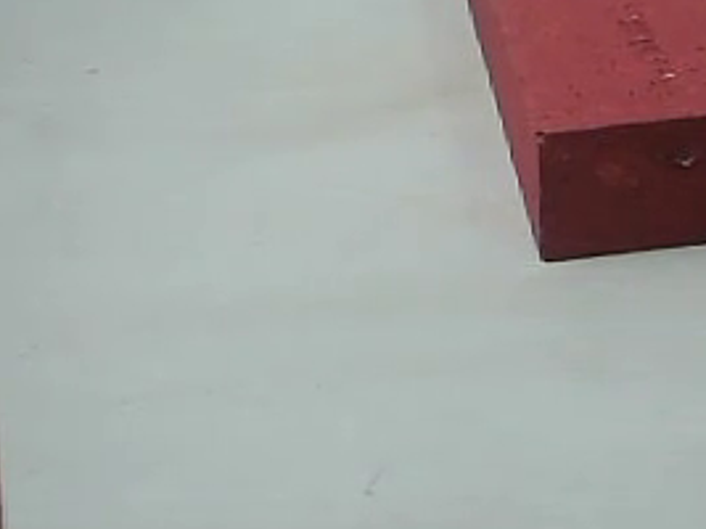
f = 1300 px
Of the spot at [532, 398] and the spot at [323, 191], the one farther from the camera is the spot at [323, 191].
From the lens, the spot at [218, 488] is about 363 millimetres away.
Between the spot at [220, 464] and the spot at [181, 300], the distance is 75 millimetres.
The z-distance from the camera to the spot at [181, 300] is 428 millimetres.
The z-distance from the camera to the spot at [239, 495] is 361 millimetres.
